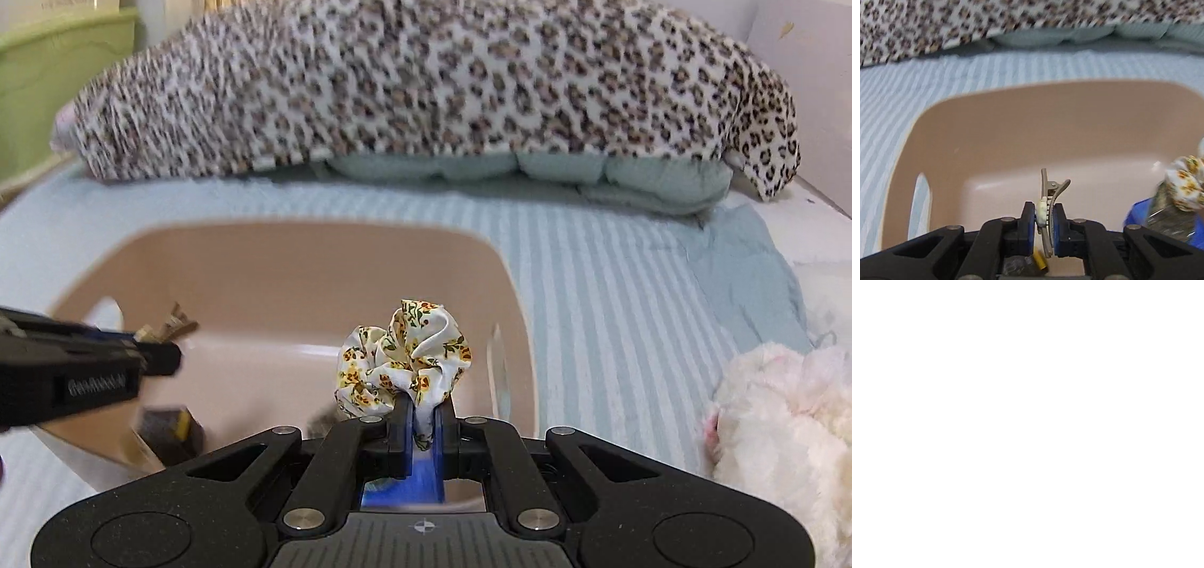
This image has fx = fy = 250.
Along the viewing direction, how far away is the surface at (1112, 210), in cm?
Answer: Depth: 26.3 cm.
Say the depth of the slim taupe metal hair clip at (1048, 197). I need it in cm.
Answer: Looks like 14.4 cm.
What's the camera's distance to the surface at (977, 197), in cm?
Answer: The camera is 28.4 cm from the surface at (977, 197).
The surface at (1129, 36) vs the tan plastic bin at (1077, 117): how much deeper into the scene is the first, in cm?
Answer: It's 33.6 cm farther away.
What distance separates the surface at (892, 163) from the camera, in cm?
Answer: 31.0 cm.
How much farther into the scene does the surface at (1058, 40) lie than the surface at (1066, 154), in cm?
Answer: Just about 27.6 cm.
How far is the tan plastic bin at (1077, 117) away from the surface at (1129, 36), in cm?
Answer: approx 47.5 cm
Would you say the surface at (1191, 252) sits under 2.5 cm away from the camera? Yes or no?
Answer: no
